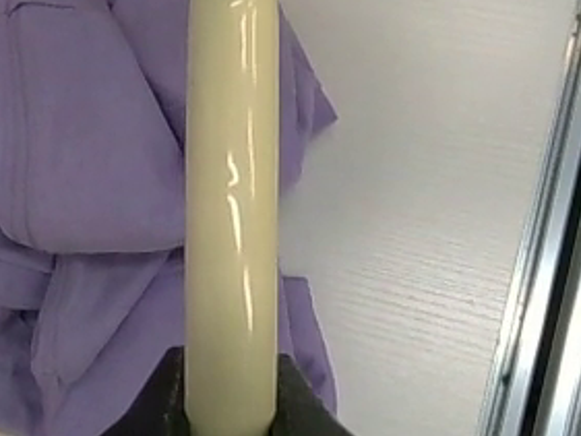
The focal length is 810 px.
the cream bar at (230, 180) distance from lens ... 104 millimeters
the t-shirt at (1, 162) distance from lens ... 351 millimeters
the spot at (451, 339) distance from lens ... 407 millimeters
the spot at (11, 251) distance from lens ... 378 millimeters
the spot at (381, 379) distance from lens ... 405 millimeters
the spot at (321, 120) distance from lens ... 432 millimeters
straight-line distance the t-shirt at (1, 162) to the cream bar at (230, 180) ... 276 millimeters
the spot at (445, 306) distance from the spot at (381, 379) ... 49 millimeters
